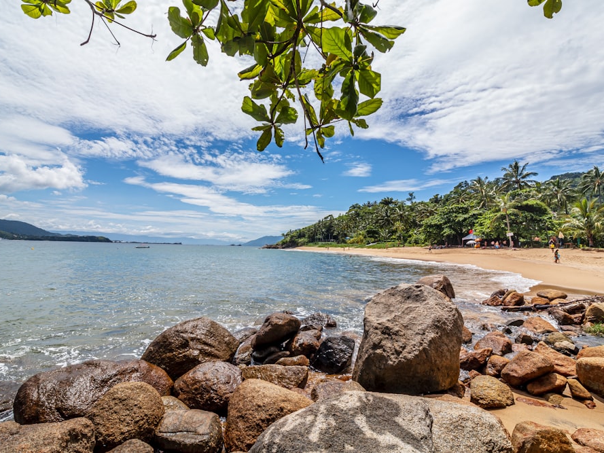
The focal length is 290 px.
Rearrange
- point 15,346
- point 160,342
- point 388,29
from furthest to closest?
point 15,346 > point 160,342 > point 388,29

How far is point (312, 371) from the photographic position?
259 inches

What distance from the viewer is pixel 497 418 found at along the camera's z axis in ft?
8.16

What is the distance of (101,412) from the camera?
140 inches

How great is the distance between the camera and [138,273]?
25.0m

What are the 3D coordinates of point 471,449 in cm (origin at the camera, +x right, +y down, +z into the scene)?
(126, 166, 218)

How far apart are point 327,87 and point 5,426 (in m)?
4.41

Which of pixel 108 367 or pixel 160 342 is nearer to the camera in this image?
pixel 108 367

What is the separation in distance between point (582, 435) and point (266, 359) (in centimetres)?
566

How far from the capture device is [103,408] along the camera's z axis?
3.58m

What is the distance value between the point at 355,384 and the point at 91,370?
4.21m

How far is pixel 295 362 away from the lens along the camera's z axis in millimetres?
6689

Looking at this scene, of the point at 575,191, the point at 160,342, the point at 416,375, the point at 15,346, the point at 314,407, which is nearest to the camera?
the point at 314,407

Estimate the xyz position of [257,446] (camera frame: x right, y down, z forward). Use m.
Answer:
(-0.31, 1.53, 2.01)

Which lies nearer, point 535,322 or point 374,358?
point 374,358

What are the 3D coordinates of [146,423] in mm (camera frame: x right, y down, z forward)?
(-1984, 2509, 3658)

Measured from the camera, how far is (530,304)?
39.2 ft

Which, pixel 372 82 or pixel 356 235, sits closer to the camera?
pixel 372 82

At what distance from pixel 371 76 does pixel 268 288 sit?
17753 millimetres

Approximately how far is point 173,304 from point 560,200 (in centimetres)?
6951

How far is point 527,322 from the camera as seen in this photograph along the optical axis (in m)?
8.99

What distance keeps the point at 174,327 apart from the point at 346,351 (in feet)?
12.6

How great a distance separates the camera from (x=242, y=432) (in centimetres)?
359
